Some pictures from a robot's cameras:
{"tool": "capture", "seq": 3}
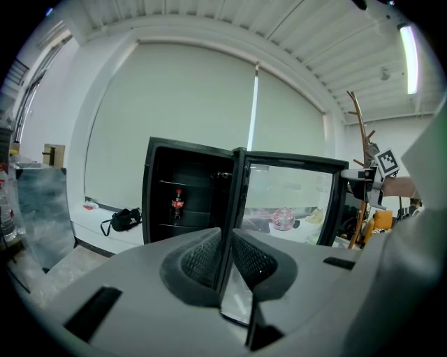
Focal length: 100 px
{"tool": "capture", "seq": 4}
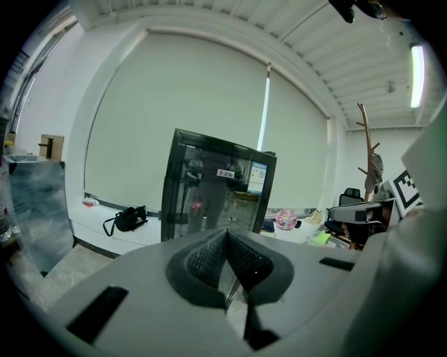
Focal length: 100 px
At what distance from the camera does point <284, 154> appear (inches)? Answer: 47.4
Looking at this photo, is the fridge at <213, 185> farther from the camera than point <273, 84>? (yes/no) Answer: no
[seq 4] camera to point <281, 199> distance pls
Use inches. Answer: 49.8
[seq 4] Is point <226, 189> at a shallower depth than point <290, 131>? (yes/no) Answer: yes
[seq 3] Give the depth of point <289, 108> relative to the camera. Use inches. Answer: 48.7
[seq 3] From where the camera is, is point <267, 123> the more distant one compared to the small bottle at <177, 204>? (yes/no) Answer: yes
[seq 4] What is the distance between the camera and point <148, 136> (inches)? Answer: 29.3
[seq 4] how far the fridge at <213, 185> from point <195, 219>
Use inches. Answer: 5.2
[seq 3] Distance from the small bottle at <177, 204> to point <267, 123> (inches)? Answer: 49.0
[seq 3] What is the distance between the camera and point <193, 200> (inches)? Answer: 26.0
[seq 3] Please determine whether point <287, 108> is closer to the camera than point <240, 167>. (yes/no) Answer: no
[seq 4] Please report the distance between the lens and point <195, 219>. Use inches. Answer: 12.8
